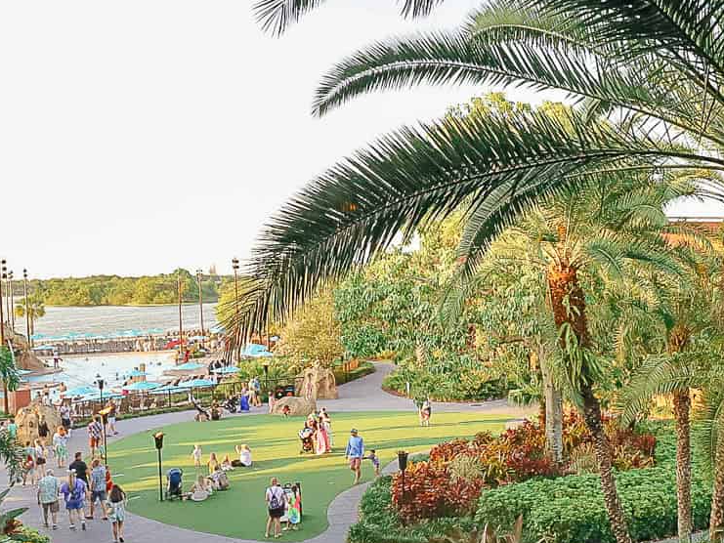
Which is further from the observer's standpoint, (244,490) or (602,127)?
(244,490)

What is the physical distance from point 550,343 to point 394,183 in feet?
23.8

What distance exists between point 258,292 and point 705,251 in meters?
11.5

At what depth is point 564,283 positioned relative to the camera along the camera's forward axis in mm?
10874

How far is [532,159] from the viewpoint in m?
5.25

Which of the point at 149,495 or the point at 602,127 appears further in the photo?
the point at 149,495

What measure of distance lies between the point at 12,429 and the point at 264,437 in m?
13.3

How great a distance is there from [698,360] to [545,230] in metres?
2.93

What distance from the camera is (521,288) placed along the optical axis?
15.2 metres

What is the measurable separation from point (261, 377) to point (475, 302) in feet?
71.6

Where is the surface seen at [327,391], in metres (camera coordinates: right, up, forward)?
(-1.27, -5.12, 36.40)

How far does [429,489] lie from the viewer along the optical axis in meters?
16.1

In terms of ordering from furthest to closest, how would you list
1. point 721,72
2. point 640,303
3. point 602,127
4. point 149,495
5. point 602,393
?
point 149,495 → point 602,393 → point 640,303 → point 602,127 → point 721,72

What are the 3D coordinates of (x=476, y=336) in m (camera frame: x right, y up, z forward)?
(2.98, -1.67, 21.24)

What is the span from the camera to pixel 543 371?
17.4 meters

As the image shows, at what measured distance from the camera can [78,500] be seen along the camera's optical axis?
18.2 metres

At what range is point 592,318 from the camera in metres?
13.7

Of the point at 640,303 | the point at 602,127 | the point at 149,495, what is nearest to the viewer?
the point at 602,127

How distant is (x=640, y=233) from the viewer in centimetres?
1168

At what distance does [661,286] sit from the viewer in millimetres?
12968

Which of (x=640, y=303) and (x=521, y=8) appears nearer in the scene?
(x=521, y=8)

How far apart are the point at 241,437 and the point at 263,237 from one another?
2467 cm

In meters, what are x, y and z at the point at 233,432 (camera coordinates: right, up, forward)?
(-4.22, -5.55, 30.00)
